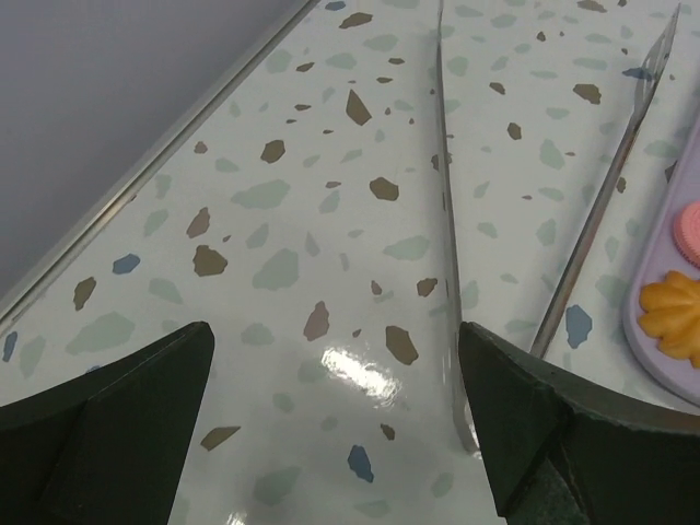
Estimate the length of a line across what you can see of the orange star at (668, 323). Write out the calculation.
Physical span ~ 4.0 cm
Edges: (668, 272), (668, 356)
Apparent span = 356 - 272 = 84 px
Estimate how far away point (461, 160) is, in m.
0.251
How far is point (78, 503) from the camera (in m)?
0.077
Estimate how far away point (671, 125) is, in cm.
24.9
